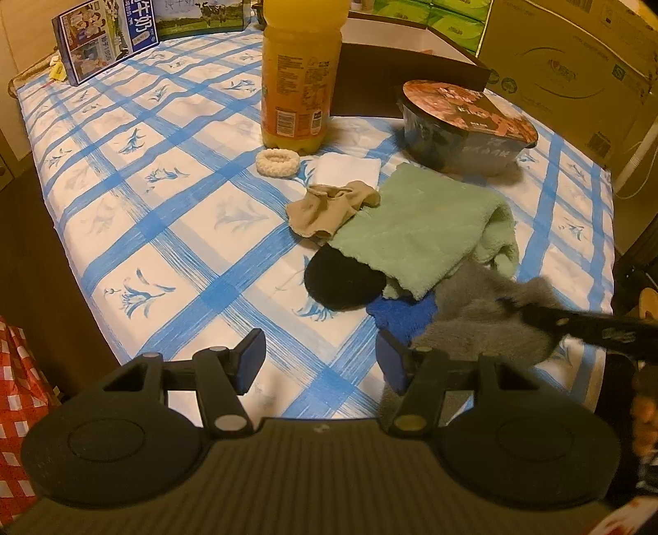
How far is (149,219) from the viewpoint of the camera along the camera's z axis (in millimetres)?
292

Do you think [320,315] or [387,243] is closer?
[320,315]

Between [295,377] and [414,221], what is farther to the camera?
[414,221]

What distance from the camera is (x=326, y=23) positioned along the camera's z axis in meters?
0.24

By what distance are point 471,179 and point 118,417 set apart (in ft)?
1.42

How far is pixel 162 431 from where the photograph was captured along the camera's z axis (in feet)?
0.17

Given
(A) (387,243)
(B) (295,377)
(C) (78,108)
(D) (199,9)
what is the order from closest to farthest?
(B) (295,377) < (A) (387,243) < (C) (78,108) < (D) (199,9)

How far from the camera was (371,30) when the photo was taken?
1.631 ft

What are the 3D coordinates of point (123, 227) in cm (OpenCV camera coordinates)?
(-21.4, -3.5, 28.2)

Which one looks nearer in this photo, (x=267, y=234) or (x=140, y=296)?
(x=140, y=296)

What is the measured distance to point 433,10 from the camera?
19.56 inches

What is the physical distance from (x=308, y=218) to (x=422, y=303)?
128 millimetres

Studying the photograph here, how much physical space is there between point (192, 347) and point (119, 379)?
0.538 feet

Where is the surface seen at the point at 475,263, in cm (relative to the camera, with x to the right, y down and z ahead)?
(14.8, 0.3, 26.9)

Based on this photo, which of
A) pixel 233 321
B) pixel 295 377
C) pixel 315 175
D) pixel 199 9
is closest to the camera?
pixel 295 377

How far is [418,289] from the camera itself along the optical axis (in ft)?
0.82

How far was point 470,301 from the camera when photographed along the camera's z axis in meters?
0.24

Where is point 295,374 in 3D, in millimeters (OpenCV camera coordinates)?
(-19, 87, 224)

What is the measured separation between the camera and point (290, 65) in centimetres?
26.9

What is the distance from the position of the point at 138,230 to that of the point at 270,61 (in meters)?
0.23

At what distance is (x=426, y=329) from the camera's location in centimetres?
23.9

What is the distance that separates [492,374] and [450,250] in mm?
205

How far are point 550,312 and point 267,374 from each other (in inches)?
8.42
